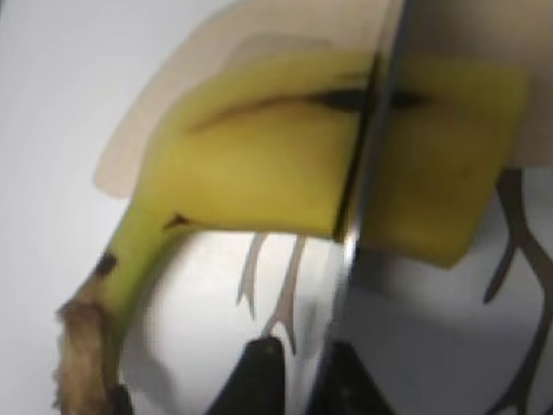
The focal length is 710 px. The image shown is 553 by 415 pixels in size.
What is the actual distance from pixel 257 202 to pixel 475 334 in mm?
52

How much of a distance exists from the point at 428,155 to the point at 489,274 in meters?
0.04

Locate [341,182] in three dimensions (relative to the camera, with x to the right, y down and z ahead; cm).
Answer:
(1.0, -0.4, 10.9)

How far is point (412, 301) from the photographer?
138mm

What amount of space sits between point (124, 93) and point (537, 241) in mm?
87

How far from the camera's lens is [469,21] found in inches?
5.30

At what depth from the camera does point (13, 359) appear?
0.15 metres

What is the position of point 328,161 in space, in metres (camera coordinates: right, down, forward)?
(0.008, -0.007, 0.109)

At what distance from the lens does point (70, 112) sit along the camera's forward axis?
0.15m

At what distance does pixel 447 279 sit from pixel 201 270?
4.9cm

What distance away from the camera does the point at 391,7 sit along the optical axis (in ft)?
0.45

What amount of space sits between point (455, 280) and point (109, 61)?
82 millimetres

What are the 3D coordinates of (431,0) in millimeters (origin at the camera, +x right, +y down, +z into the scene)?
(30, -39, 136)

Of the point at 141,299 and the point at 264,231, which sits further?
the point at 141,299

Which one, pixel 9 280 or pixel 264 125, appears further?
pixel 9 280

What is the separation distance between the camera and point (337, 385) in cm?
10.0

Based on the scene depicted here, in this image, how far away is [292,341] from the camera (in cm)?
14.1

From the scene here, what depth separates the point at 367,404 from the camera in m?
0.10

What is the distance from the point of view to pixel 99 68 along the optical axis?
14.8 centimetres
